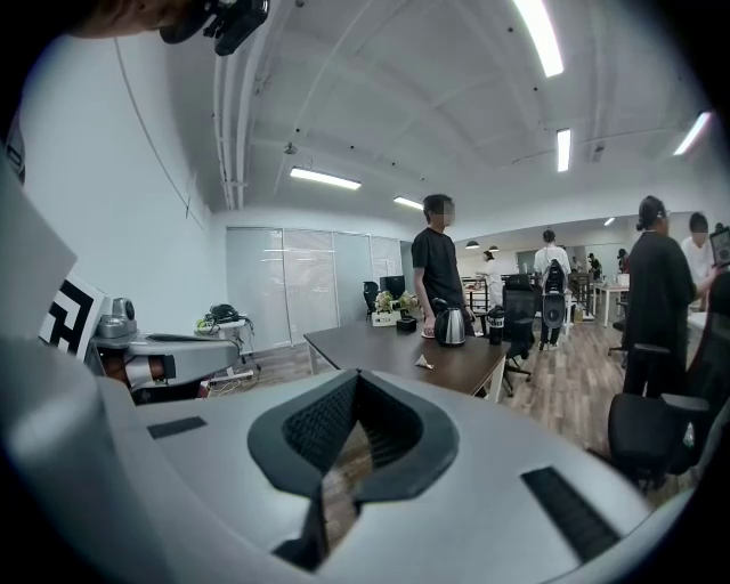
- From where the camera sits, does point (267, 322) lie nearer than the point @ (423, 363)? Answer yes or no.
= No
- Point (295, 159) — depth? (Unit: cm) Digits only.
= 272
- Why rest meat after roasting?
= Resting helps the meat keep its juices when it is cut.
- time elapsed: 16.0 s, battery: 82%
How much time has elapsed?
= 16.0 seconds
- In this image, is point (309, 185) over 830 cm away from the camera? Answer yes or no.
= No
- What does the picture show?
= A wide-angle view from a gripper shows an office with a dark table, a kettle, office chairs and several people standing around.
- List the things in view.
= There is a kettle, a dark table, a dark bottle, a plant, office chairs, ceiling lights, a black-and-white marker and several people.
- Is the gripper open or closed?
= The gripper's jaws look open, with a gap between them.
